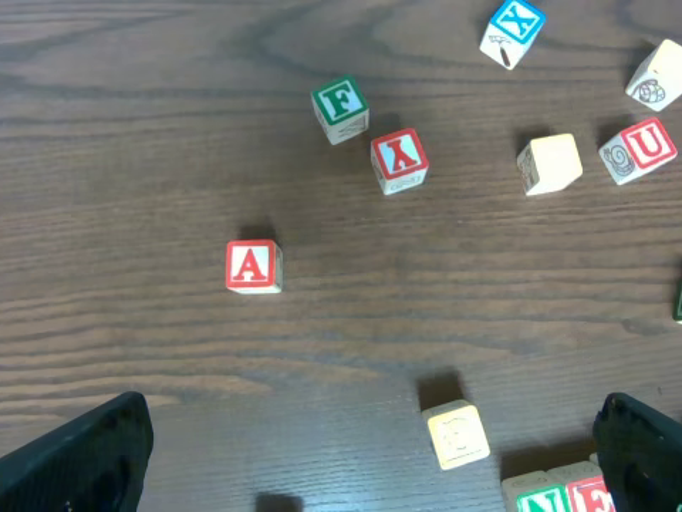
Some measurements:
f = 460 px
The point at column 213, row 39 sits 36 centimetres from the camera.
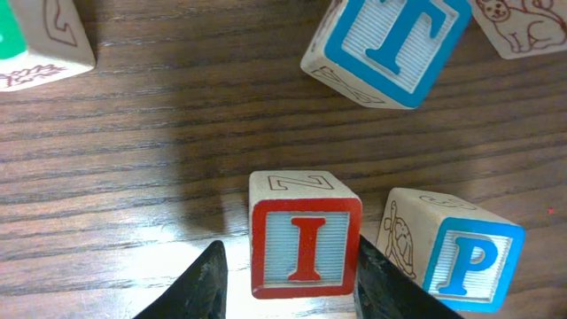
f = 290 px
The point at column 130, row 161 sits 10 centimetres from the camera.
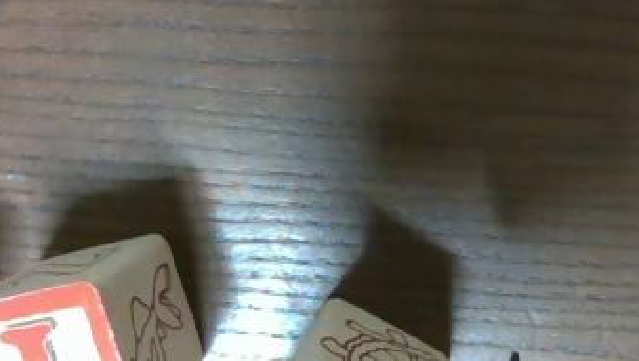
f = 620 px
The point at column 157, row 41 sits 13 centimetres from the camera.
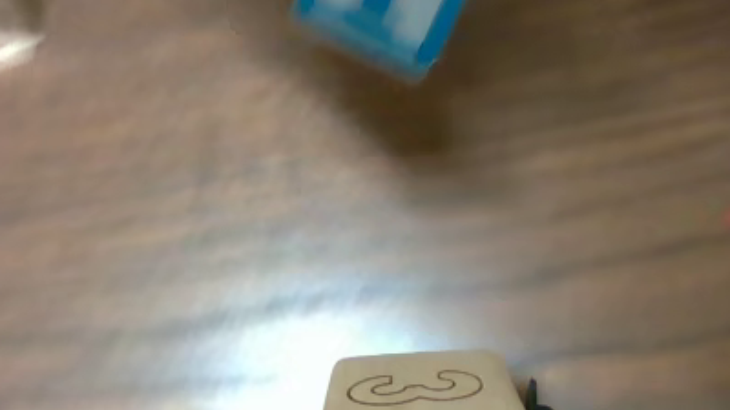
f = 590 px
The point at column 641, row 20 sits 15 centimetres from the camera.
